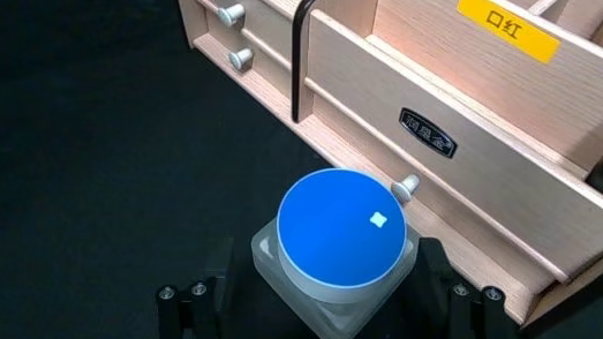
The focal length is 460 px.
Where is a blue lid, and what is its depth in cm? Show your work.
Location: (343, 230)
Endpoints: (277, 227), (405, 227)
Apparent size = 405 − 277 = 128 px
Actual size ≈ 5.2 cm
Depth = focal length × actual size / apparent size = 460 × 5.2 / 128 = 18.7 cm
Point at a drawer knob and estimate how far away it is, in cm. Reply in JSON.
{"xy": [230, 15], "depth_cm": 26.4}
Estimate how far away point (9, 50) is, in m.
0.327
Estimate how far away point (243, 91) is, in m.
0.306
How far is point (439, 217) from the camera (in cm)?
23.9
